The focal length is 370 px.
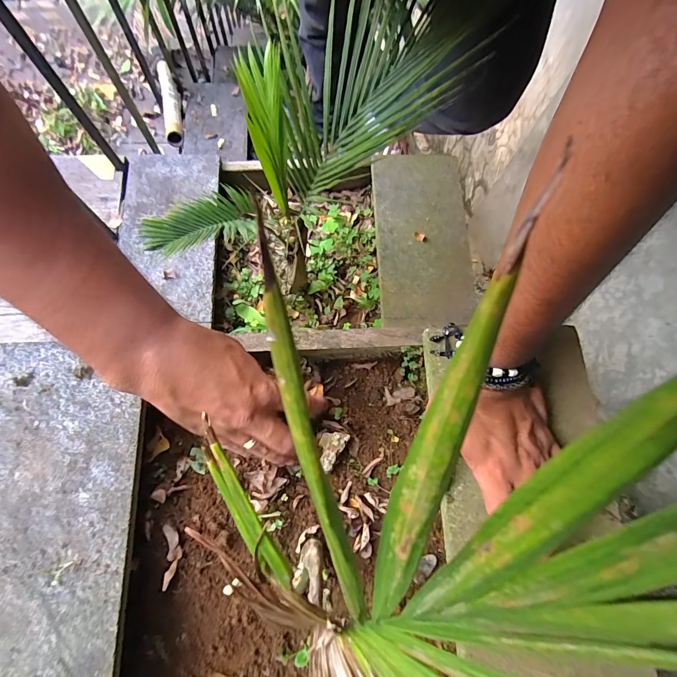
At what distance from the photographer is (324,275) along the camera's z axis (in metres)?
0.664

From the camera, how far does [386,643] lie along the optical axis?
137 millimetres

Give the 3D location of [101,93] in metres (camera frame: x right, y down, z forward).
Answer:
(-0.572, -0.592, 0.887)

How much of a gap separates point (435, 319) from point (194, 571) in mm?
432

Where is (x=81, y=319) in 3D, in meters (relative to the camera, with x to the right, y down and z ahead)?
(-0.160, -0.012, 0.228)

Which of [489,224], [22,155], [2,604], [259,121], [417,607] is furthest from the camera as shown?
[489,224]

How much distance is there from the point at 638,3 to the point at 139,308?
0.299 meters

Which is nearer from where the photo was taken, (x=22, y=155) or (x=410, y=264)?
(x=22, y=155)

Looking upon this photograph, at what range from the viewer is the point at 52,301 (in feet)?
0.720

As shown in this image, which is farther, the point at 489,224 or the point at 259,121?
the point at 489,224

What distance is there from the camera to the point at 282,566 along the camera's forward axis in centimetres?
14.9

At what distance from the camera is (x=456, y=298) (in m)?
0.569

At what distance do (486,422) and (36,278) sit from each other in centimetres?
31.5

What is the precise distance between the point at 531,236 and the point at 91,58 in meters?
1.596

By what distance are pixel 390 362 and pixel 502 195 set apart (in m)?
0.817

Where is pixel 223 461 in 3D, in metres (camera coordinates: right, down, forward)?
(-0.044, 0.047, 0.139)

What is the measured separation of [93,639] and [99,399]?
181 mm

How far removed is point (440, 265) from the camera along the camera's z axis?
588mm

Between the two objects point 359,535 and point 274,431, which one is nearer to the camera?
point 274,431

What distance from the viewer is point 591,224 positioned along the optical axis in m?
0.191

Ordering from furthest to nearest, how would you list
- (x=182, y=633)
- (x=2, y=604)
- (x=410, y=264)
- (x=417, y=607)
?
(x=410, y=264) > (x=182, y=633) > (x=2, y=604) > (x=417, y=607)

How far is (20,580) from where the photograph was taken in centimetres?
28.1

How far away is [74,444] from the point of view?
12.29 inches
